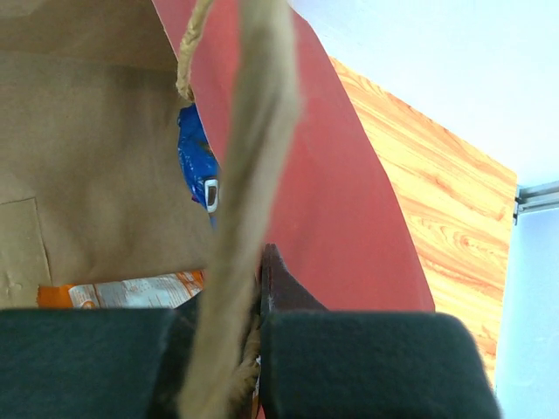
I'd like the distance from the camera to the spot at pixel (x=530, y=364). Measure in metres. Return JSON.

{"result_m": 0.473}

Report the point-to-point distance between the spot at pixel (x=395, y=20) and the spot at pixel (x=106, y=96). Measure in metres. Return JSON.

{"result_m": 0.313}

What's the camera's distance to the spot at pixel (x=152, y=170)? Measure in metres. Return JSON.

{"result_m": 0.322}

